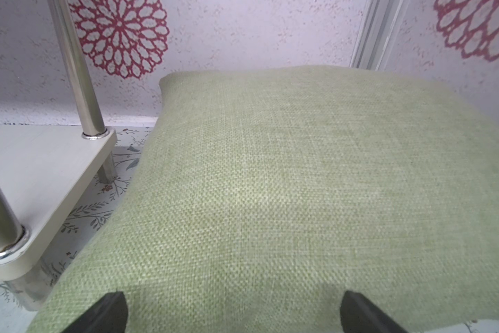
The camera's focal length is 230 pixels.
(1) how far r the fingers from the chrome leg near (x=107, y=171)
[cm] Reply in plain English.
Solution: From the end effector fingertips to the chrome leg near (x=107, y=171) it is 28.5 cm.
(2) Report the horizontal and vertical correction that brings the gripper in line with the green pillow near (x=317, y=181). [cm] Reply in plain English.
Solution: For the TCP to aim directly at the green pillow, the required in-plane correction is 4.8 cm right and 2.4 cm up.
(3) If the end effector travels 12 cm straight along where it's pointed, does it stop short of the green pillow?
Solution: No.
